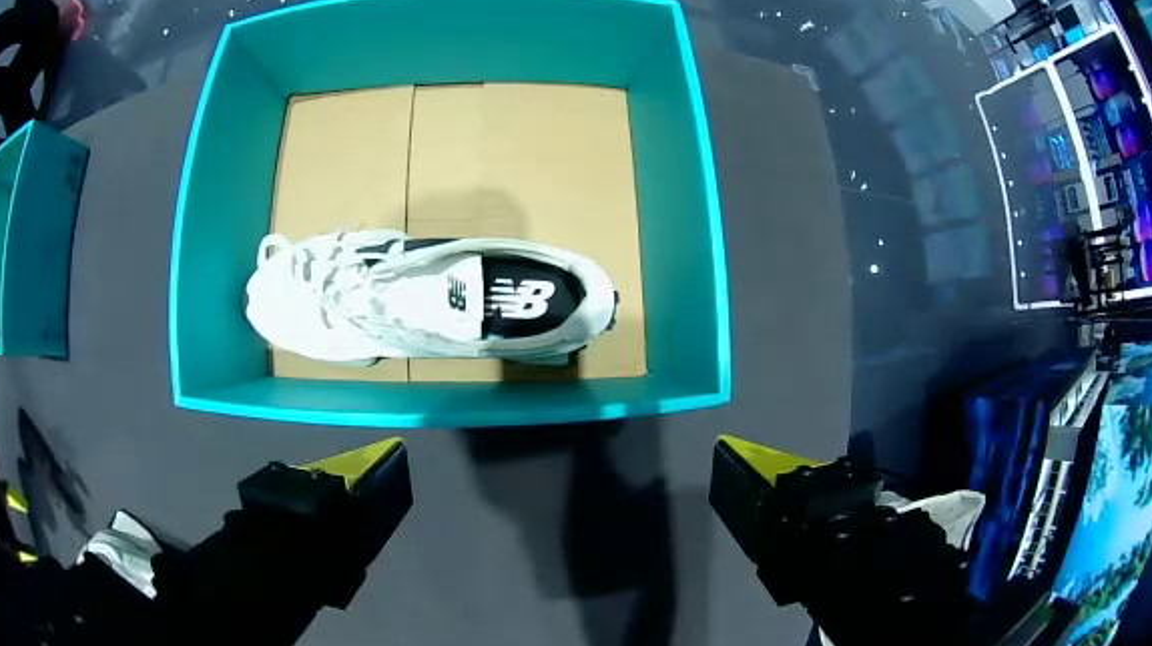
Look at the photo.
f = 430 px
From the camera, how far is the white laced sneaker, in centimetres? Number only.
26.7
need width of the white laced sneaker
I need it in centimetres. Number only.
7.6
